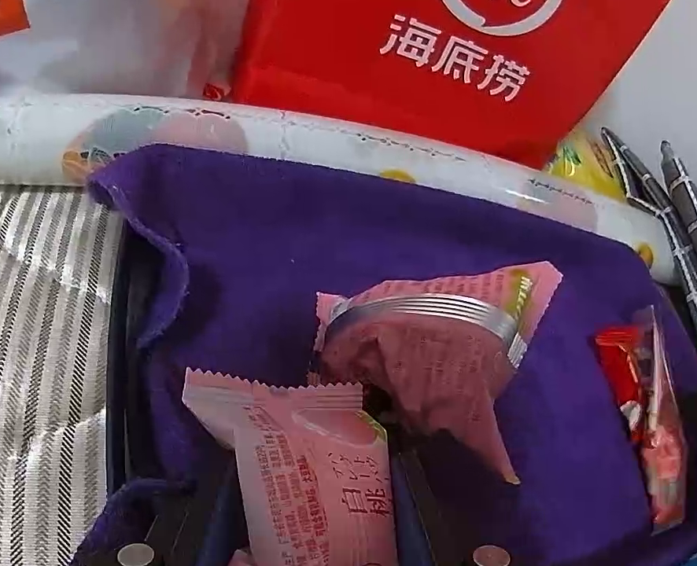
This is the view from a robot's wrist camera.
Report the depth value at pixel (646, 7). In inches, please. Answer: The camera is 9in from pixel (646, 7).
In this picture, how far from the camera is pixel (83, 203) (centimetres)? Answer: Pixel (83, 203) sits about 21cm away.
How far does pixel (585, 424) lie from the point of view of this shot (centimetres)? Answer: Depth: 23cm.
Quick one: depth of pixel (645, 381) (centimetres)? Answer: About 24cm from the camera.
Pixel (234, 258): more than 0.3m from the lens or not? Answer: No
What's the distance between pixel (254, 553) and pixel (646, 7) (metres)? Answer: I'd say 0.35m.
